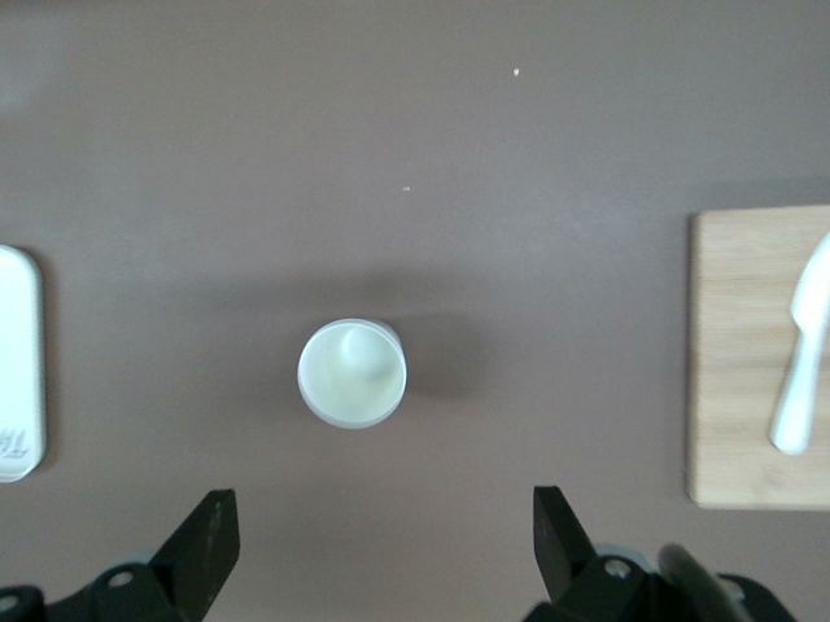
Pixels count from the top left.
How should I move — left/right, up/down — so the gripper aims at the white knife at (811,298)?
Needs 31.6 cm to the right and 4.5 cm up to point at the white knife at (811,298).
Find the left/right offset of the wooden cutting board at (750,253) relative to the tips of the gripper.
For the wooden cutting board at (750,253): 27.0 cm to the right.
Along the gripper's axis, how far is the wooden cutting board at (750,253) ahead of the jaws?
That'd be 22.9 cm.
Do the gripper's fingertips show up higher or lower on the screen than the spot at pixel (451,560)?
The gripper's fingertips are higher in the camera image.
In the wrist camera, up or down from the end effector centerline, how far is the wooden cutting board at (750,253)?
You need 8.0 cm up.
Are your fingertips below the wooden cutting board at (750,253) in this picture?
Yes.
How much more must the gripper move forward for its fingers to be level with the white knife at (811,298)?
Roughly 22.3 cm.
